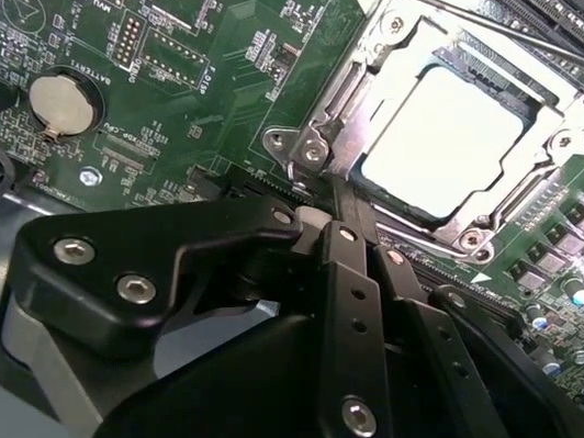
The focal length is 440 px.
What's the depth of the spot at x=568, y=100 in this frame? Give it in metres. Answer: I'd estimate 0.138 metres.
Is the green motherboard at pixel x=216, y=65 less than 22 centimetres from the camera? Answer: yep
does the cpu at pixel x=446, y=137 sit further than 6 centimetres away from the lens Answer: yep
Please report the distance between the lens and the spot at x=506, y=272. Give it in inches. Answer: It's about 7.0 inches away.
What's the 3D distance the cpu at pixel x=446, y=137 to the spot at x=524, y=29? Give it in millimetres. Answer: Just about 39 millimetres.
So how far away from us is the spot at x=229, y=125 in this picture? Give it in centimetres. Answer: The camera is 15.1 centimetres from the spot at x=229, y=125.
